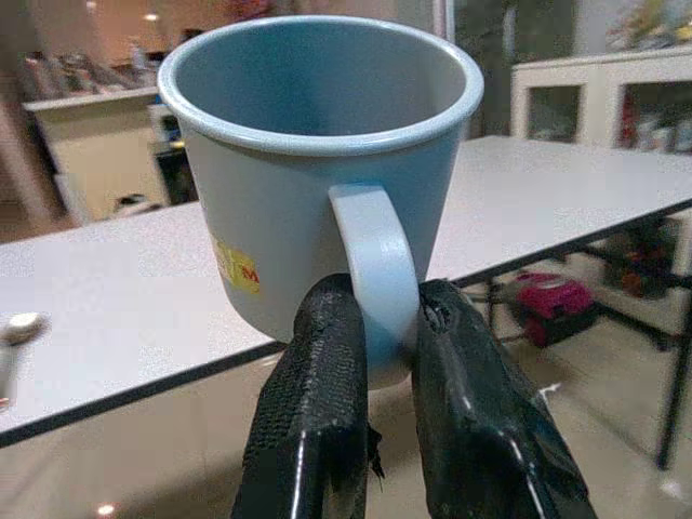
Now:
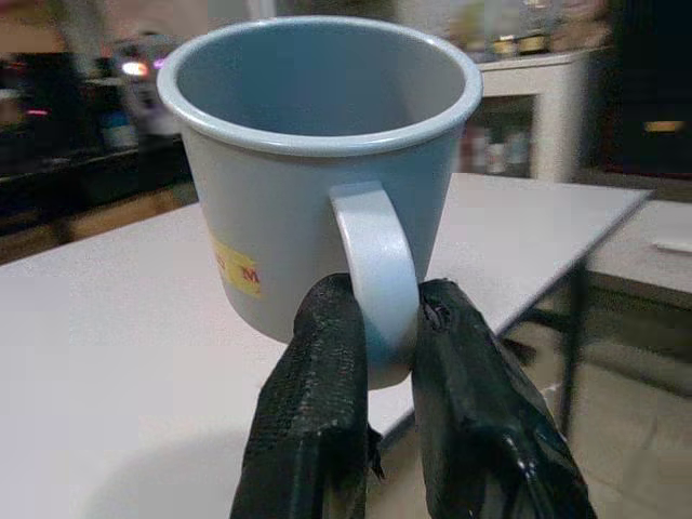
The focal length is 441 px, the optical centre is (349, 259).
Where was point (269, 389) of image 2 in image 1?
on the gripper
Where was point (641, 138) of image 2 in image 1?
out of view
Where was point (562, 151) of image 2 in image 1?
out of view
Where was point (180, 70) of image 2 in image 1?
on the gripper
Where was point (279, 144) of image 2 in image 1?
moved
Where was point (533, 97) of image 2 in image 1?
out of view
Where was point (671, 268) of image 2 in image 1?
out of view
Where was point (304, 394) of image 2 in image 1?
on the gripper
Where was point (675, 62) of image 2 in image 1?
out of view
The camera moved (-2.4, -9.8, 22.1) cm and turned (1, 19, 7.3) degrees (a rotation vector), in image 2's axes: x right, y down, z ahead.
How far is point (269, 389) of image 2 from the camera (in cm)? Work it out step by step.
Same point in image 1: it moves with the camera, so can't triangulate
Estimated depth ≈ 6.5 cm
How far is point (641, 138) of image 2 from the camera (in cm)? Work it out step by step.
Same point in image 1: out of view, so can't triangulate
Estimated depth ≈ 95.2 cm
